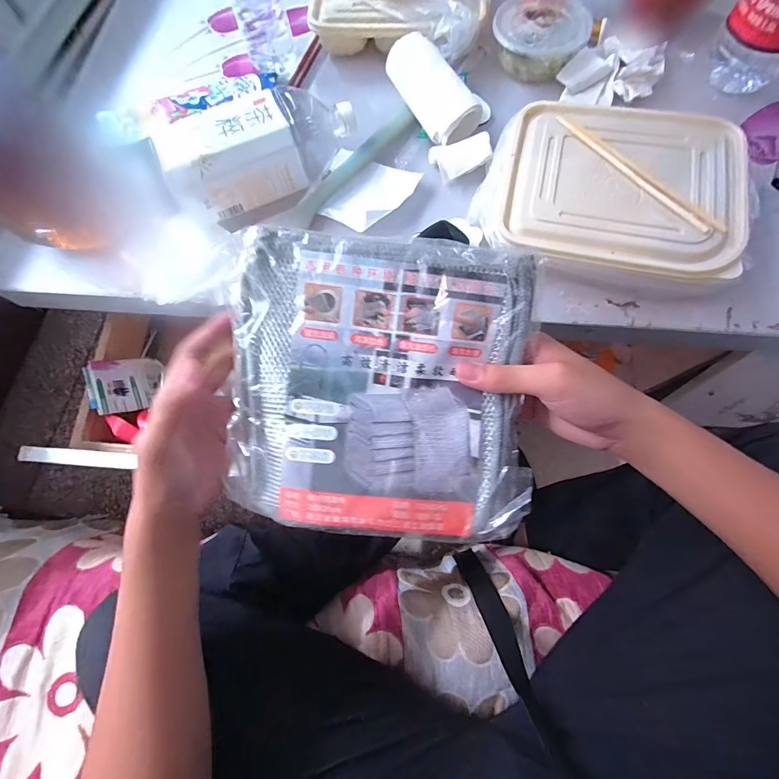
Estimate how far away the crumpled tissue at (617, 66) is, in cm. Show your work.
Opposite edges: (560, 71), (663, 74)
Actual size: about 12.5 cm
Size in the image = sqrt((663 - 560)^2 + (74 - 71)^2) = 103 px
Focal length: about 360 px
Distance = focal length * actual size / size in the image = 360 * 12.5 / 103 = 43.7 cm
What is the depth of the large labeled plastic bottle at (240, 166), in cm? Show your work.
Opposite edges: (167, 187), (355, 116)
Actual size: about 21.4 cm
Size in the image = sqrt((355 - 167)^2 + (187 - 116)^2) = 201 px
Distance = focal length * actual size / size in the image = 360 * 21.4 / 201 = 38.3 cm
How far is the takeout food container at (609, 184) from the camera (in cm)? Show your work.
Opposite edges: (474, 196), (751, 225)
Actual size: about 29.0 cm
Size in the image = sqrt((751 - 474)^2 + (225 - 196)^2) = 279 px
Distance = focal length * actual size / size in the image = 360 * 29.0 / 279 = 37.4 cm
